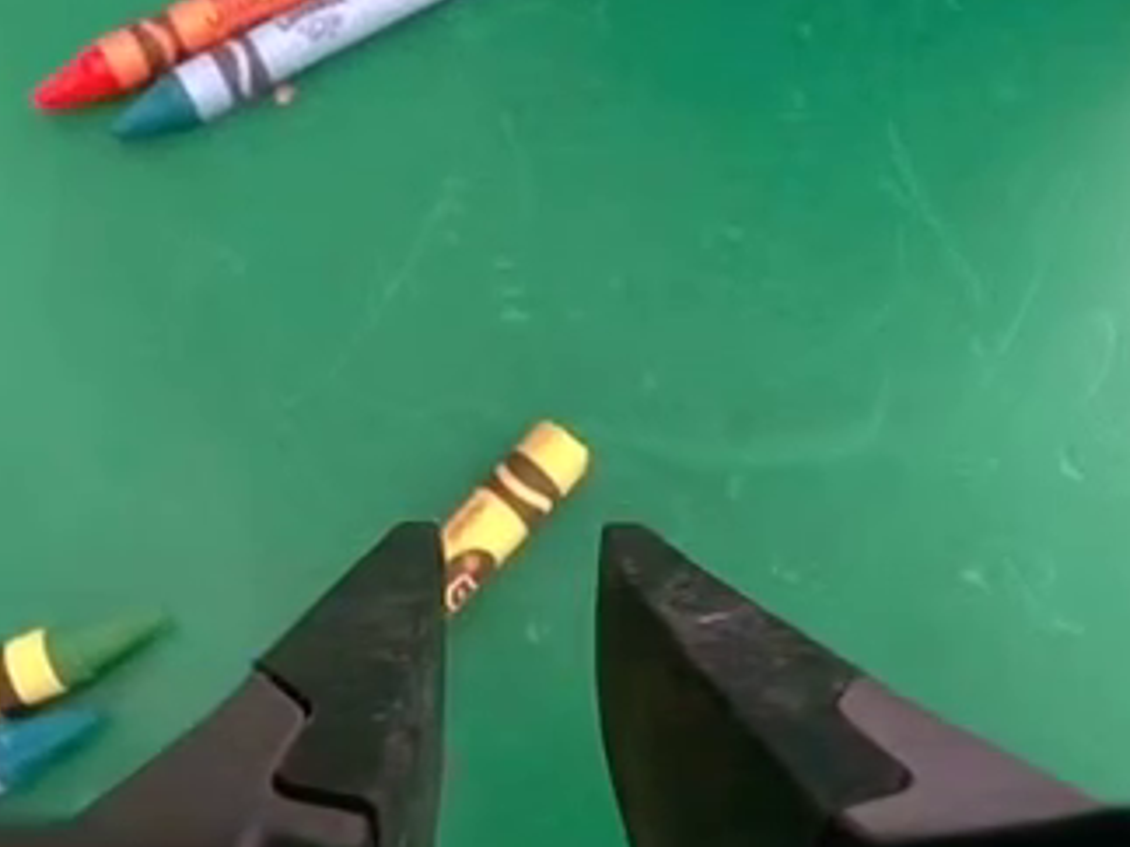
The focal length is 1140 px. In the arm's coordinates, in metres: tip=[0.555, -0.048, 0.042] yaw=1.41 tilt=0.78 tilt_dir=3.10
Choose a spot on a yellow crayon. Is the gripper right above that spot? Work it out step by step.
Yellow crayon: pixel (516, 495)
Spot straight below the gripper: (551, 656)
Offset right in the image ≈ -0.003 m
Offset up in the image ≈ 0.019 m
Image right, in the arm's axes = (cos(yaw), sin(yaw)) = (cos(1.41), sin(1.41)) = (0.160, 0.987)
Image up, in the arm's axes = (-sin(yaw), cos(yaw)) = (-0.987, 0.160)
Move = offset right · image right + offset up · image up = -0.003 · (0.160, 0.987) + 0.019 · (-0.987, 0.160) = (-0.019, 0.000) m
Target = tip + move = (0.555, -0.048) + (-0.019, 0.000) = (0.536, -0.048) m
Distance to move = √((-0.019)² + 0.000²) = 0.019 m
Lined up (within 0.02 m)? 0.019 < 0.02, so yes
